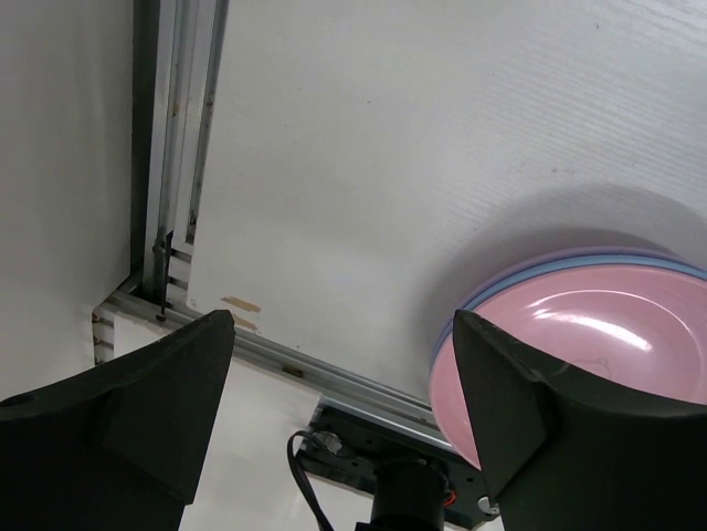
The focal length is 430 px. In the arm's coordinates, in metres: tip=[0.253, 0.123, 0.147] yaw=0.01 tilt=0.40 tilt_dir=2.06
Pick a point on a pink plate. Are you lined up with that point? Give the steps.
Pink plate: at (626, 323)
Going straight down, the gripper lands at: (389, 187)
Error right in the picture ≈ 0.154 m
Error up in the picture ≈ -0.078 m
Picture right, in the arm's axes = (cos(yaw), sin(yaw)) = (cos(0.01), sin(0.01)) = (1.000, 0.010)
Picture up, in the arm's axes = (-sin(yaw), cos(yaw)) = (-0.010, 1.000)
Move = error right * picture right + error up * picture up = 0.154 * (1.000, 0.010) + (-0.078) * (-0.010, 1.000) = (0.155, -0.076) m
Target = tip + move = (0.253, 0.123) + (0.155, -0.076) = (0.408, 0.047) m
Length of the move = sqrt(0.155^2 + (-0.076)^2) = 0.173 m
Lined up (within 0.02 m)? 0.173 >= 0.02, so no
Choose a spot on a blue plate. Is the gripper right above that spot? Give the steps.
Blue plate: at (598, 259)
Going straight down, the gripper lands at: (389, 187)
Error right in the picture ≈ 0.117 m
Error up in the picture ≈ -0.022 m
Picture right, in the arm's axes = (cos(yaw), sin(yaw)) = (cos(0.01), sin(0.01)) = (1.000, 0.010)
Picture up, in the arm's axes = (-sin(yaw), cos(yaw)) = (-0.010, 1.000)
Move = error right * picture right + error up * picture up = 0.117 * (1.000, 0.010) + (-0.022) * (-0.010, 1.000) = (0.117, -0.021) m
Target = tip + move = (0.253, 0.123) + (0.117, -0.021) = (0.370, 0.102) m
Length of the move = sqrt(0.117^2 + (-0.021)^2) = 0.119 m
Lined up (within 0.02 m)? 0.119 >= 0.02, so no
